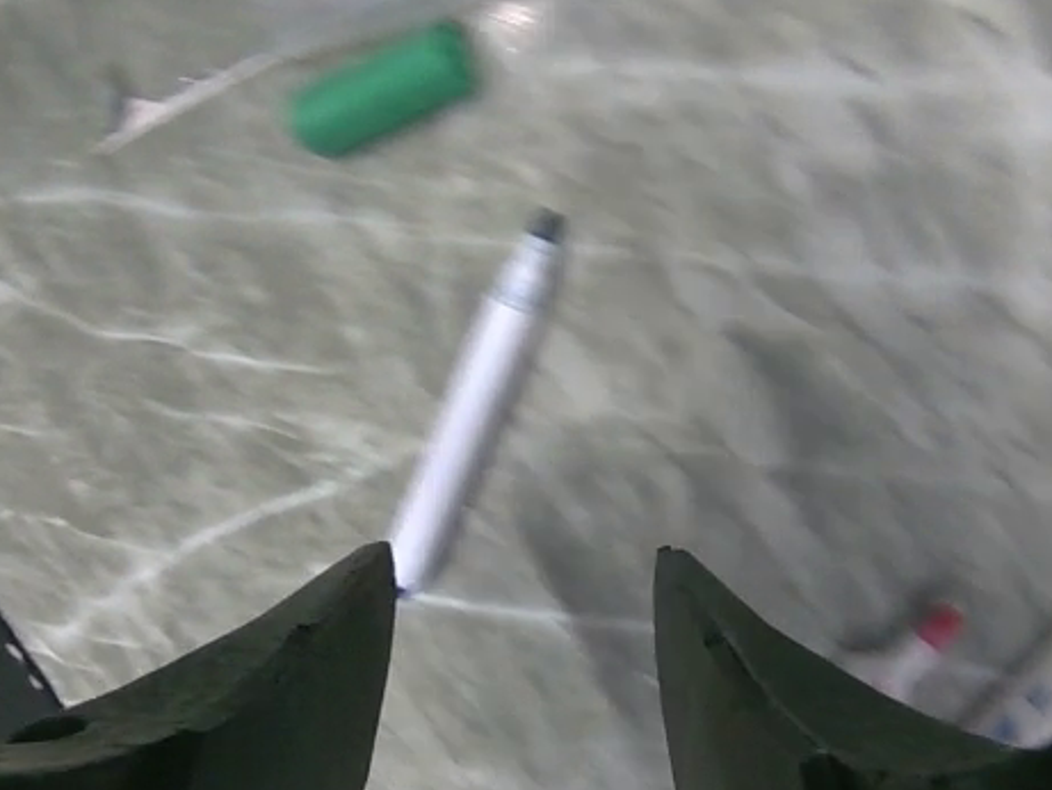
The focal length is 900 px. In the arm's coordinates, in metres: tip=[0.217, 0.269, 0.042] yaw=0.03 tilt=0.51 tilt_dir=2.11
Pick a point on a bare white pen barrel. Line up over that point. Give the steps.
Bare white pen barrel: at (473, 405)
Spot straight below the gripper: (566, 488)
Error right in the image ≈ -0.019 m
Error up in the image ≈ 0.016 m
Image right, in the arm's axes = (cos(yaw), sin(yaw)) = (cos(0.03), sin(0.03)) = (1.000, 0.030)
Image up, in the arm's axes = (-sin(yaw), cos(yaw)) = (-0.030, 1.000)
Move = error right × image right + error up × image up = -0.019 × (1.000, 0.030) + 0.016 × (-0.030, 1.000) = (-0.019, 0.015) m
New position = tip + move = (0.217, 0.269) + (-0.019, 0.015) = (0.198, 0.284) m
Length of the move = √((-0.019)² + 0.015²) = 0.024 m
Lined up to begin with (within 0.02 m)? 0.024 ≥ 0.02, so no
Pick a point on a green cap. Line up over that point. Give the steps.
Green cap: at (384, 90)
Spot straight below the gripper: (566, 488)
Error right in the image ≈ -0.028 m
Error up in the image ≈ 0.073 m
Image right, in the arm's axes = (cos(yaw), sin(yaw)) = (cos(0.03), sin(0.03)) = (1.000, 0.030)
Image up, in the arm's axes = (-sin(yaw), cos(yaw)) = (-0.030, 1.000)
Move = error right × image right + error up × image up = -0.028 × (1.000, 0.030) + 0.073 × (-0.030, 1.000) = (-0.030, 0.072) m
New position = tip + move = (0.217, 0.269) + (-0.030, 0.072) = (0.187, 0.341) m
Length of the move = √((-0.030)² + 0.072²) = 0.078 m
Lined up to begin with (within 0.02 m)? 0.078 ≥ 0.02, so no
